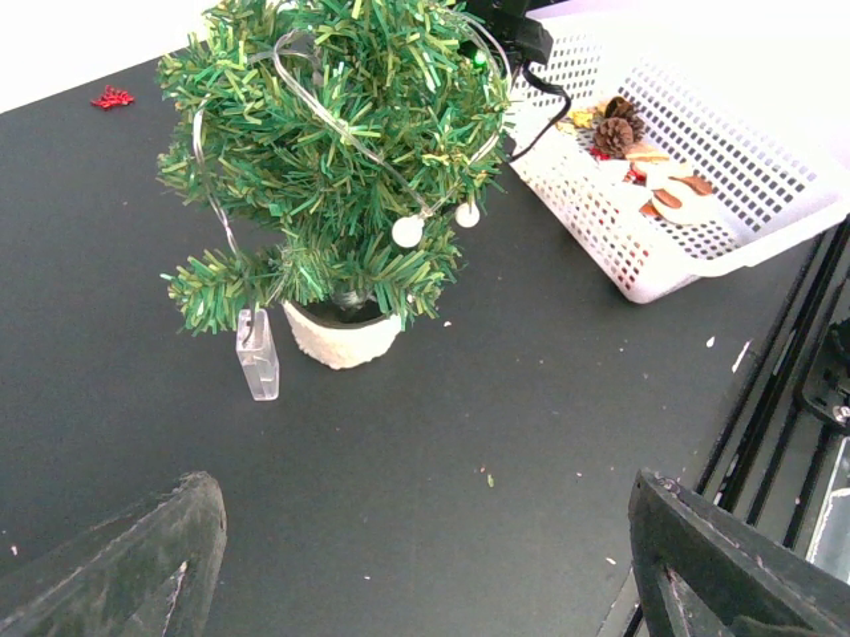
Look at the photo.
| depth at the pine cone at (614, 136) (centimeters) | 60.4 |
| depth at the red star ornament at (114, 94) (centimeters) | 55.5 |
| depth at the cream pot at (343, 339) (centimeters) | 37.1 |
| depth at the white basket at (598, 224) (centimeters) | 48.1 |
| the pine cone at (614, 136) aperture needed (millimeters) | 42 |
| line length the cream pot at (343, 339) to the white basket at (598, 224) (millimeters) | 265 |
